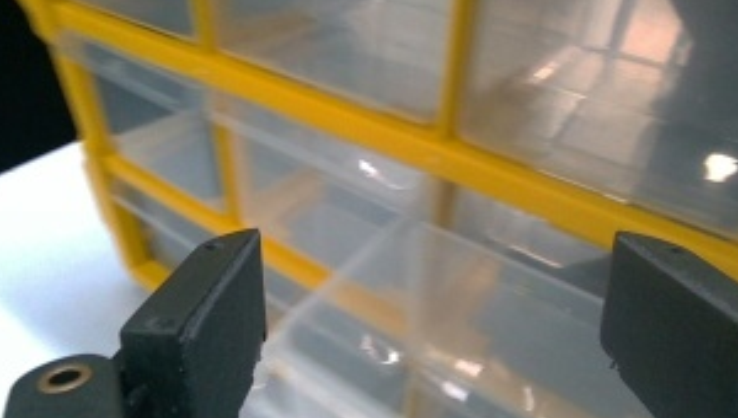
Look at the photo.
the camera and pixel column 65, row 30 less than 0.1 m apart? Nope
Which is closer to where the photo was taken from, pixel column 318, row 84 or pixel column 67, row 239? Pixel column 318, row 84 is closer to the camera.
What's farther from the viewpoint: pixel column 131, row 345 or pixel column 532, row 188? Pixel column 532, row 188 is the farther one.
